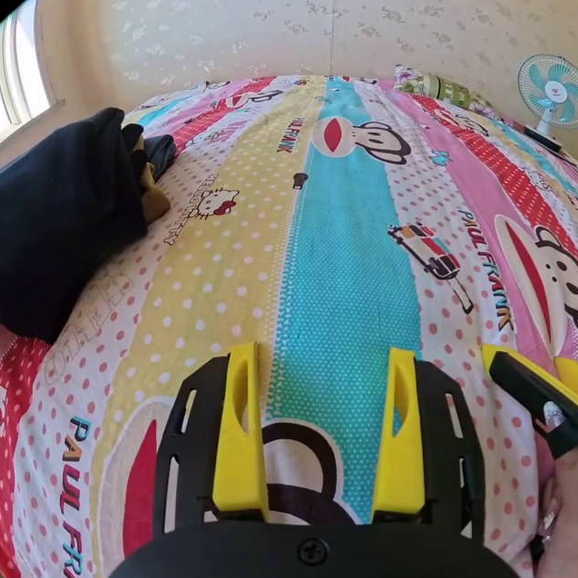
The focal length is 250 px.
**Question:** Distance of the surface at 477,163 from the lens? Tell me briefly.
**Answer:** Roughly 357 mm from the viewpoint.

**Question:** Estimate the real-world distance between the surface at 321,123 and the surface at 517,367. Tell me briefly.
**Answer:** Close to 468 mm.

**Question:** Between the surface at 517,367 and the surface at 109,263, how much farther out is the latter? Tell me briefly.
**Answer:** Looks like 119 mm.

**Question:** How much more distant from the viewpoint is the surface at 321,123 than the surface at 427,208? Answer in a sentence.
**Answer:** The surface at 321,123 is 163 mm farther back.

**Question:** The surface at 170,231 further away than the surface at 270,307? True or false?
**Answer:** True

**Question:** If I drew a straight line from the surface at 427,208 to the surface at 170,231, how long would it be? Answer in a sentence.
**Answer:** I get 265 mm.

